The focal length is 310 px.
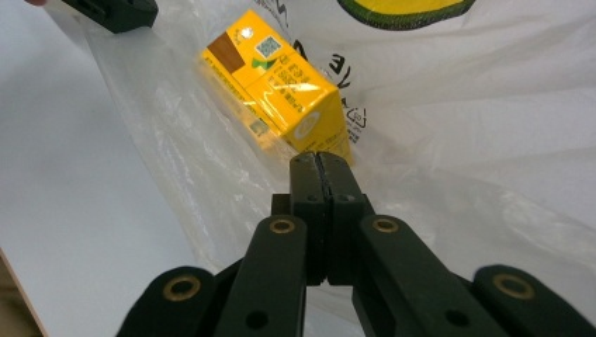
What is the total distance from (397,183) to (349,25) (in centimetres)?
14.2

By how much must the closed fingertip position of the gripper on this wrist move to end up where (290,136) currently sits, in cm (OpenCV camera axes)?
(-1.2, -2.2, 1.6)

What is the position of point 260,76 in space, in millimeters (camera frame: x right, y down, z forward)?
(-16, -40, 132)

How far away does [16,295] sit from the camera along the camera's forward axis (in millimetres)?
279

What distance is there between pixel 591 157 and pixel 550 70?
6.6 centimetres

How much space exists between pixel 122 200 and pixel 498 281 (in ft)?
0.901

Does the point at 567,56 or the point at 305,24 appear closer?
the point at 567,56

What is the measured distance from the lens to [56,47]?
1.106ft

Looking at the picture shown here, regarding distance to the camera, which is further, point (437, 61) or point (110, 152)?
point (110, 152)

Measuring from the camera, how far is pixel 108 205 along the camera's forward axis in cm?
26.0

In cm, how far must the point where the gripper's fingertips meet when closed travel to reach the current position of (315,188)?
2.5

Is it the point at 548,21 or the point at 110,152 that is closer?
the point at 548,21

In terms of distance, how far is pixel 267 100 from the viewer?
5.04 inches

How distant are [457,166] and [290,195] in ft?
0.538

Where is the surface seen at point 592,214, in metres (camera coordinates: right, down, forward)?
(0.178, 0.027, 0.183)

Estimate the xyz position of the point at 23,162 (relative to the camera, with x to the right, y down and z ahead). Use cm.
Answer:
(-26.8, -0.7, 29.6)

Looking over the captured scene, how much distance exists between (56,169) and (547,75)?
1.357ft

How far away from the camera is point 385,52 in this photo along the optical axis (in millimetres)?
245

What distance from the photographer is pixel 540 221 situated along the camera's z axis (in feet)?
0.615

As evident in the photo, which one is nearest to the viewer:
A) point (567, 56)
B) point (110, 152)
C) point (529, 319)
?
point (529, 319)

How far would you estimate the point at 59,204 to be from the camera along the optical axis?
0.893 feet

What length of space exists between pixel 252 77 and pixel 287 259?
93 mm

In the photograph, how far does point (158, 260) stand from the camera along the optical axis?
23.6cm

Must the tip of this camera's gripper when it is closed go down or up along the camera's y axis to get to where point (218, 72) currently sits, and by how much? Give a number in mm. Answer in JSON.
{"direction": "up", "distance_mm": 52}

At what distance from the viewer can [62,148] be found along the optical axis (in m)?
0.291

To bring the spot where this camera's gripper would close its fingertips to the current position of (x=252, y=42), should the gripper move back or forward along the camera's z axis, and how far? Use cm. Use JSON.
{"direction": "forward", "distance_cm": 2.7}

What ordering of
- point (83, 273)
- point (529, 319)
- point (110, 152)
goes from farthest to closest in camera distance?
point (110, 152)
point (83, 273)
point (529, 319)
